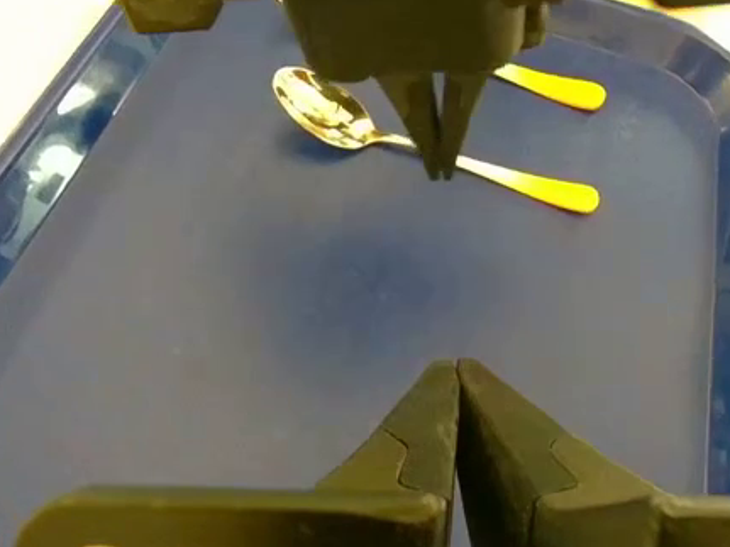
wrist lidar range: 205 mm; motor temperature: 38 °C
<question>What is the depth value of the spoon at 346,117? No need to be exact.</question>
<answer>0.27 m.</answer>
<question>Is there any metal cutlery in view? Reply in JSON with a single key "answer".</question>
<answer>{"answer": "yes"}</answer>
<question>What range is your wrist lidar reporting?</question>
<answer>205 mm</answer>
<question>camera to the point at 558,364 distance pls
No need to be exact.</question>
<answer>0.23 m.</answer>
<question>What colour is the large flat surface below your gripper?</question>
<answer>The surface is dark blue.</answer>
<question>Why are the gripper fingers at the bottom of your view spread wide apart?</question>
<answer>They aren't; their tips are together.</answer>
